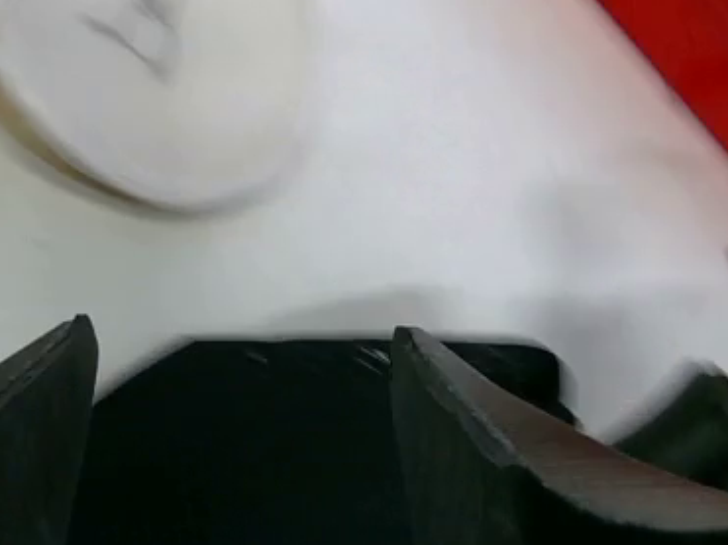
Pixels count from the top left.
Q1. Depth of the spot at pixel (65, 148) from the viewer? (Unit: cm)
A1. 23.6

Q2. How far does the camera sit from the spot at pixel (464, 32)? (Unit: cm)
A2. 39.6

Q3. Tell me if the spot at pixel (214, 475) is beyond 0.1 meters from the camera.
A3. Yes

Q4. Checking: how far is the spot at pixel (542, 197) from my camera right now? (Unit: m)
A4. 0.426

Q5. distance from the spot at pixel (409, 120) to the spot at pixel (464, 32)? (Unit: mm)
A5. 65

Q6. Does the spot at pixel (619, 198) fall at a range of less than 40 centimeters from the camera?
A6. No

